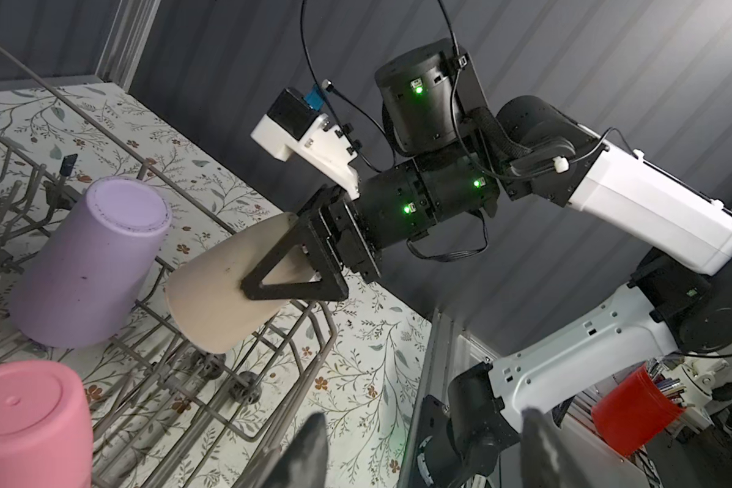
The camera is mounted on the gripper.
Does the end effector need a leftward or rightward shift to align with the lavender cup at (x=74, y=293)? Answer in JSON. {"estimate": "left"}
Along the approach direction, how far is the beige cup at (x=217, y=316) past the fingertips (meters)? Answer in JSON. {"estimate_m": 0.187}
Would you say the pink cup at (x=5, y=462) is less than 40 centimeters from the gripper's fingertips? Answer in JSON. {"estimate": true}
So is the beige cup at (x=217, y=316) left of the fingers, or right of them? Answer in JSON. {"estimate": "left"}
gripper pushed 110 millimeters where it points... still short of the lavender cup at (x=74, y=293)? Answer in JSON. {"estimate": true}
